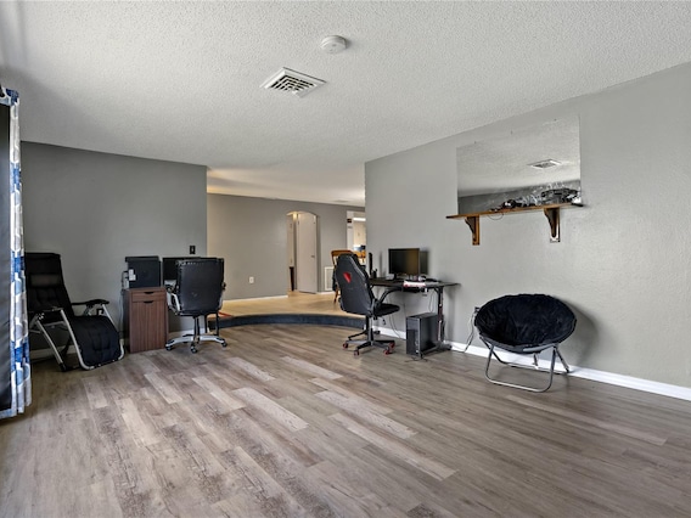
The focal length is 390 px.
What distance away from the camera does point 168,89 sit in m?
3.10

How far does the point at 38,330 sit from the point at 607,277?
536 centimetres

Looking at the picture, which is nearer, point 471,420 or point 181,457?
point 181,457

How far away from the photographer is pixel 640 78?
9.95ft

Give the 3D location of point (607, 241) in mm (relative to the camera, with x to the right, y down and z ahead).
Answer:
(2183, -147, 3253)

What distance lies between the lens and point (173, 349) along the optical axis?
15.4ft

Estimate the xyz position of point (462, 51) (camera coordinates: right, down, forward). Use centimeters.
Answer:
(78, -137, 259)

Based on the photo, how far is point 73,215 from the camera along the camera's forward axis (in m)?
4.72

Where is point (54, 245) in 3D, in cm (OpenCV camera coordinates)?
(-340, -16, 460)

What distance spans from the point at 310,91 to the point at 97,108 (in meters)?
1.93

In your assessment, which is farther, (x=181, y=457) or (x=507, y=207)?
(x=507, y=207)

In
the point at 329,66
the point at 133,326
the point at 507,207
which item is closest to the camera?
the point at 329,66

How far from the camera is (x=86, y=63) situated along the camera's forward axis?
268 cm

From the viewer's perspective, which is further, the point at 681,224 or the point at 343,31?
the point at 681,224

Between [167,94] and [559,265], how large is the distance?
145 inches

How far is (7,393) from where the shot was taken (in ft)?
8.69

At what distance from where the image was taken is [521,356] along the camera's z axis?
151 inches

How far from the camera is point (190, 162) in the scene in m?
5.46

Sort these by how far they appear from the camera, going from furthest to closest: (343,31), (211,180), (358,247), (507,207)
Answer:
(358,247) → (211,180) → (507,207) → (343,31)

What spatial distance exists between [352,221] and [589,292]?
752 centimetres

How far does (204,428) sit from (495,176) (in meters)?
3.44

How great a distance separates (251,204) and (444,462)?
724 centimetres

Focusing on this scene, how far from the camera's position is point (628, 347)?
314cm
